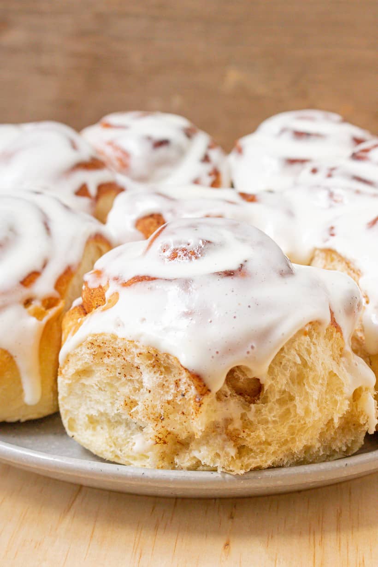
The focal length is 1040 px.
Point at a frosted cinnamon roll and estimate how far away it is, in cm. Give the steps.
Pixel: (212, 354)
Edge pixels: (65, 340), (371, 372)
Apparent size = sqrt((371 - 65)**2 + (372 - 340)**2) = 308 px
Physical size ~ 9.0 cm
Distance = focal length * physical size / apparent size = 1040 * 9.0 / 308 = 30.4 cm
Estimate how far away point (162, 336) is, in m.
0.295
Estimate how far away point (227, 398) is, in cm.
29.7
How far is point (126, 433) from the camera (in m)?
0.316
